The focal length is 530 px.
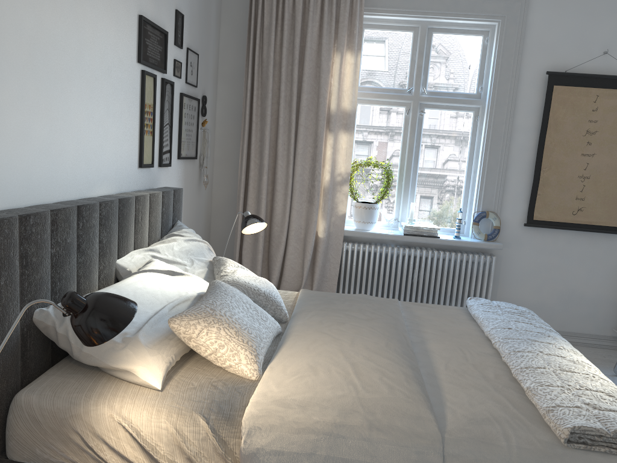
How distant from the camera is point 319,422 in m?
1.53

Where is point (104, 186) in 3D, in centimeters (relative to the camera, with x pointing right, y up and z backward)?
(-95, 25, -248)

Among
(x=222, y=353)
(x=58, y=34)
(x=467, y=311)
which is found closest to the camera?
(x=222, y=353)

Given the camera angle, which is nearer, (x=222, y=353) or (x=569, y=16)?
(x=222, y=353)

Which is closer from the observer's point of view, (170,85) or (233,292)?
(233,292)

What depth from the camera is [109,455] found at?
5.14 ft

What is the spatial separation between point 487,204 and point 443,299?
0.80 m

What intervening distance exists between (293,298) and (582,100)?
2649mm

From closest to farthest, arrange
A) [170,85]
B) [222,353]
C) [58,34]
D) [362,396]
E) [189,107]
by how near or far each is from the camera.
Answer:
[362,396]
[222,353]
[58,34]
[170,85]
[189,107]

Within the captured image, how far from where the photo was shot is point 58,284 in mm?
1866

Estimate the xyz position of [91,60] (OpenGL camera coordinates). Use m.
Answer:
(-0.92, 0.77, -2.27)

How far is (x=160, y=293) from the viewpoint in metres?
2.12

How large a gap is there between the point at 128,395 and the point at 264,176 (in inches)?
97.5

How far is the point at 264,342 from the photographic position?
1932mm

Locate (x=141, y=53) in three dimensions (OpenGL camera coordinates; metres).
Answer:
(-0.84, 0.95, -2.71)

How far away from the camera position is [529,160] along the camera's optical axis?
4013 mm

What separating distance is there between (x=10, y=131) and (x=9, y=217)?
1.28 ft

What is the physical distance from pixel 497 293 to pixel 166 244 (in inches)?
107

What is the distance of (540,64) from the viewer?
3.90 meters

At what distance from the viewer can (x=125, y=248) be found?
2384 mm

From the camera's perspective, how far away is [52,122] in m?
2.03

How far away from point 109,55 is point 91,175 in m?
0.56

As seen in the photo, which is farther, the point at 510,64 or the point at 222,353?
the point at 510,64
